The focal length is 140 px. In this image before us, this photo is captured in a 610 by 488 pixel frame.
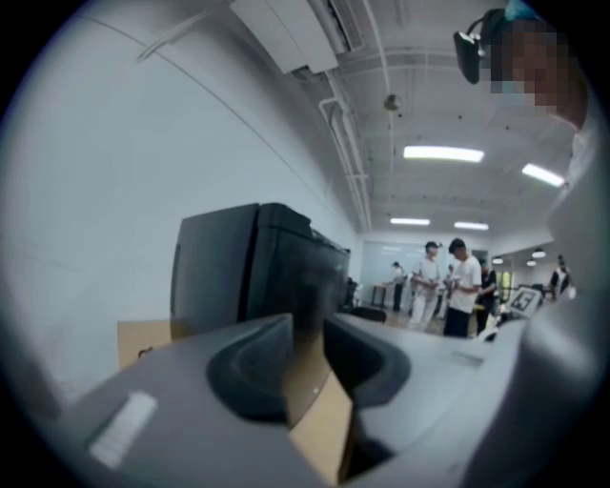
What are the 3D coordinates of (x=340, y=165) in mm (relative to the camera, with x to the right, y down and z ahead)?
(817, -1810, 3025)

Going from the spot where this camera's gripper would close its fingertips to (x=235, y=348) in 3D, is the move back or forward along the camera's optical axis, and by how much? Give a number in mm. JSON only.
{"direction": "back", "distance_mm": 59}

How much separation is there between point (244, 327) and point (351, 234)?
460.9 centimetres

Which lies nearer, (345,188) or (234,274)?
(234,274)

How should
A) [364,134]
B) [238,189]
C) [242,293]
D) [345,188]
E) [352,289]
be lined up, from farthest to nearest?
[345,188], [352,289], [364,134], [238,189], [242,293]

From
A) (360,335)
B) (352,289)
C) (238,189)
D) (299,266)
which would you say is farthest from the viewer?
(352,289)

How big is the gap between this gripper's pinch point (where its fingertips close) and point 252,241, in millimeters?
103

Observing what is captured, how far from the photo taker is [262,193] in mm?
1146

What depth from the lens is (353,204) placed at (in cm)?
443.8

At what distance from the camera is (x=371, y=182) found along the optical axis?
12.434ft

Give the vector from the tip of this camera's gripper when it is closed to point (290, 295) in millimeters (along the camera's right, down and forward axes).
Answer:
(-26, 11, 60)

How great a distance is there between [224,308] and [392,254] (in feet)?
18.60

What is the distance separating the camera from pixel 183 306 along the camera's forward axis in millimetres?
237

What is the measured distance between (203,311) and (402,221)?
532.6 cm

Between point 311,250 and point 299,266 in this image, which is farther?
point 311,250

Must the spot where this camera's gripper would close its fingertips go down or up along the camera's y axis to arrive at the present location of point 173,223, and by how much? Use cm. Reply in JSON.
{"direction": "up", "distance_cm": 15.8}

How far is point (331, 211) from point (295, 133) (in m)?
1.49

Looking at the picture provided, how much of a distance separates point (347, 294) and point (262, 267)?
2.95 m

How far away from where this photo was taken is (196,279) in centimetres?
21.5

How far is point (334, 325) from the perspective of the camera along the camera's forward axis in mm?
88

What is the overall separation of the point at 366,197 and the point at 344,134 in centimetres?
161.7

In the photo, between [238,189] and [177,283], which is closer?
[177,283]

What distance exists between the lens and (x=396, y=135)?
6.562ft

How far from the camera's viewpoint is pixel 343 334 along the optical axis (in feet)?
0.26

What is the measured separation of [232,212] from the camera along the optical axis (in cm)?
18.9

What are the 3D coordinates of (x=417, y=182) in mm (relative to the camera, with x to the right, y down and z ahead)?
(3113, -1695, 3198)

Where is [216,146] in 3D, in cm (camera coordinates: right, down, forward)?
(-56.7, -62.6, 73.1)
